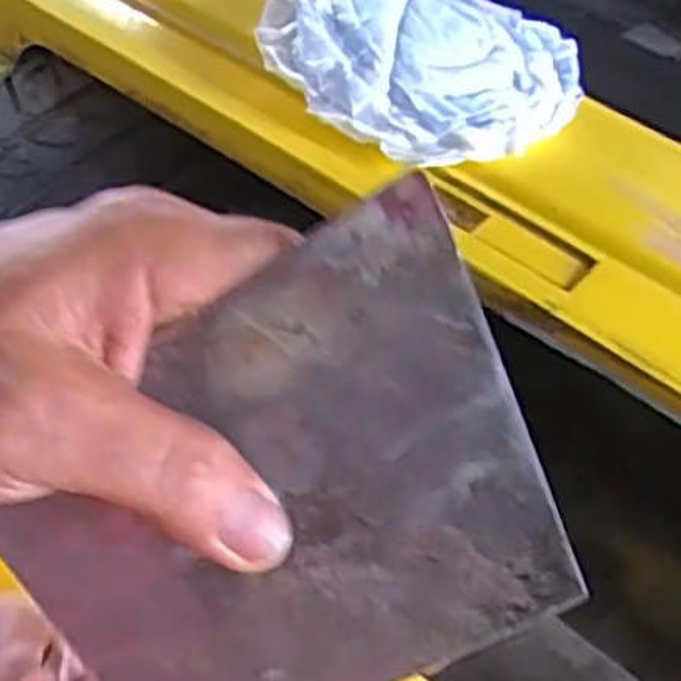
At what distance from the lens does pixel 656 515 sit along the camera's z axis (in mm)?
603

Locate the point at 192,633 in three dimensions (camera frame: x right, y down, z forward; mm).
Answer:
(-36, 71, 224)

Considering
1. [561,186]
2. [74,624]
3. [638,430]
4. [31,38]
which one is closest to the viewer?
[74,624]

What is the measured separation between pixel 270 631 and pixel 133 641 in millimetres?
36

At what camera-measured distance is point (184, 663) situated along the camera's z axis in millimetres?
225

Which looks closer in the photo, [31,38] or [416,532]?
[416,532]

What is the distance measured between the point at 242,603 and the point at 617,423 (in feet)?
1.597

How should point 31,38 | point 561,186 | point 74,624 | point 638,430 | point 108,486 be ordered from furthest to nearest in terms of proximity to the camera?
point 638,430 → point 31,38 → point 561,186 → point 74,624 → point 108,486

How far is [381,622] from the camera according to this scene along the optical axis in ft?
0.696

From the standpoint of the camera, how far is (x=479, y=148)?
0.512 meters

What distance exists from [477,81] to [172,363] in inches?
14.82

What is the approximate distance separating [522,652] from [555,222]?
68.1 centimetres

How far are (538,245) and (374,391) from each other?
0.314m

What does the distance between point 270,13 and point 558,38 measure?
0.638 ft

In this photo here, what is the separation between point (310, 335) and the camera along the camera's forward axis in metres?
0.206

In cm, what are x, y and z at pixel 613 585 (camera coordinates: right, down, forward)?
(16.1, 14.4, 55.3)

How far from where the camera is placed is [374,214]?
0.657ft

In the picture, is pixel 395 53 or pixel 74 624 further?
pixel 395 53

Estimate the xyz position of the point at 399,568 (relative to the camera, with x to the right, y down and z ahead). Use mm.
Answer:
(13, 51, 210)

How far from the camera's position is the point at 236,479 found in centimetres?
20.3

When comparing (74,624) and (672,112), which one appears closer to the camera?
(74,624)

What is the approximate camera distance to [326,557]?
8.41 inches

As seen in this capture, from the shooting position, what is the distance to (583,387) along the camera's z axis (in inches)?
26.56
